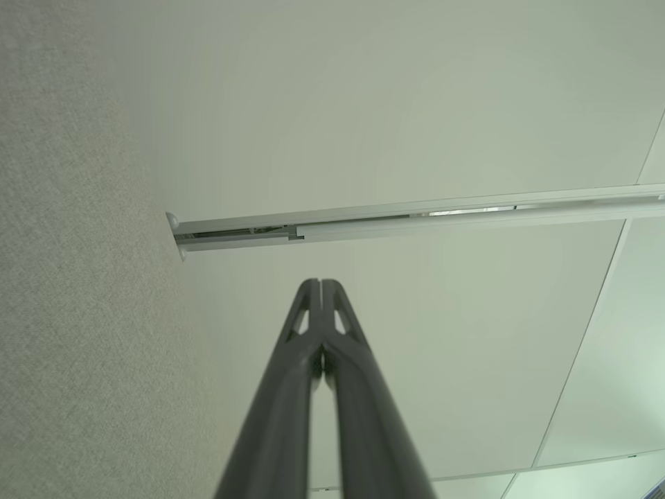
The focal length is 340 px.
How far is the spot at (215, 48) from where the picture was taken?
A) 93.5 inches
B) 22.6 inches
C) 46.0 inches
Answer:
B
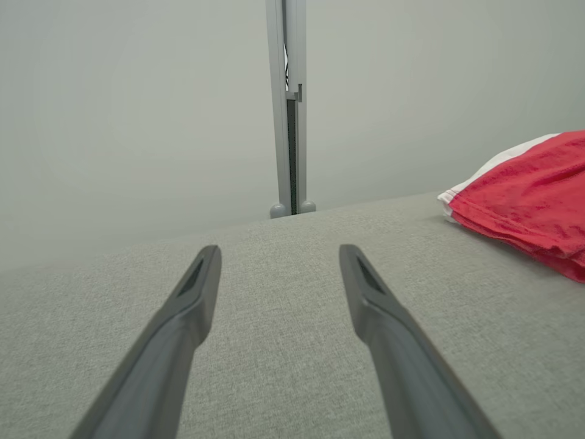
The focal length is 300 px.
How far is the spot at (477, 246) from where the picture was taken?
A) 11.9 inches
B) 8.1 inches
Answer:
A
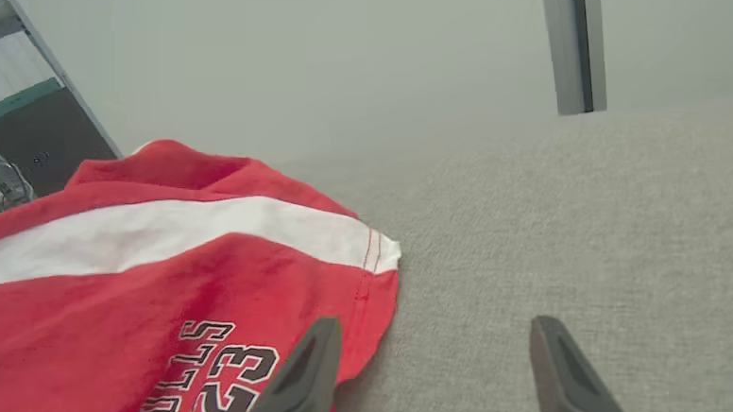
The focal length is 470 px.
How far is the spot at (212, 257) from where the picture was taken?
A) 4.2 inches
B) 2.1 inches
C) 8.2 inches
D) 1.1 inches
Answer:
C
